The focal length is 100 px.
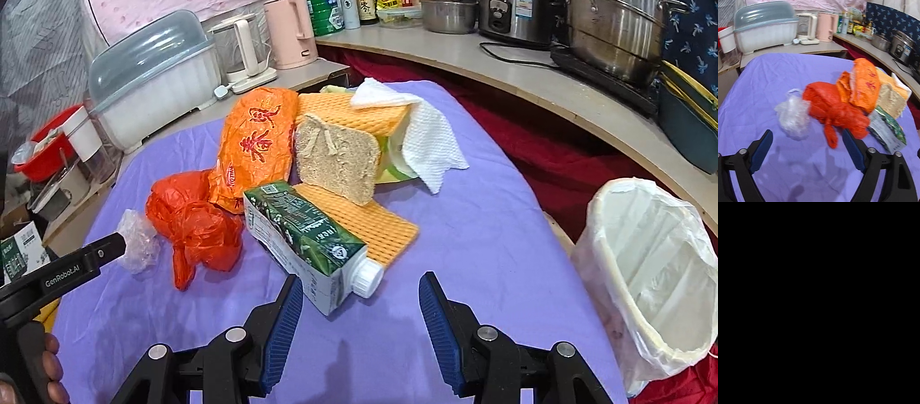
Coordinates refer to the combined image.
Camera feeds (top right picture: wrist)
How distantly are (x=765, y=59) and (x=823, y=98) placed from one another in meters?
0.324

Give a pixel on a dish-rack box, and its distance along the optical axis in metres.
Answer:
(766, 31), 0.408 metres

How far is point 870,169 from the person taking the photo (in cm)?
5.2

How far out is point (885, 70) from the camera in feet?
1.794

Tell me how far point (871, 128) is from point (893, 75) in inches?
7.54

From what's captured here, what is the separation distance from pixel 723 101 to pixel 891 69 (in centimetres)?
77.1

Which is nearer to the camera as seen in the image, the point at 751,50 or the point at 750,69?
the point at 750,69

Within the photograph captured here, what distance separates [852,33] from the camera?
87.3cm

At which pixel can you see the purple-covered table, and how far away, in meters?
[753,96], 0.230 meters

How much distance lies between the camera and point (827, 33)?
66.8cm

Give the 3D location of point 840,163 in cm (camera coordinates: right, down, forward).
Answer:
(4.4, 11.7, 16.6)

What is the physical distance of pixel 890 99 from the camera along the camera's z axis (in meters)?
0.235

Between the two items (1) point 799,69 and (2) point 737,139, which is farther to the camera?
(1) point 799,69

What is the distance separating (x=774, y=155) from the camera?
0.506 ft

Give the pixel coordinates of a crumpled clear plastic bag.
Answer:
(793,120)

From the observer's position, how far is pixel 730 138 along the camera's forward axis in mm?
147

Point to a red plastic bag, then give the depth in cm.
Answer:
[831, 106], 19.8 cm

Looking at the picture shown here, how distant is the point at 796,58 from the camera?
0.389 metres

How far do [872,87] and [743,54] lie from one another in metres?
0.667

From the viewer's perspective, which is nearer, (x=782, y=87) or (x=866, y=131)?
(x=866, y=131)

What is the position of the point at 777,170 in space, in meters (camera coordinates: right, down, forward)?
(-0.068, 0.121, 0.138)
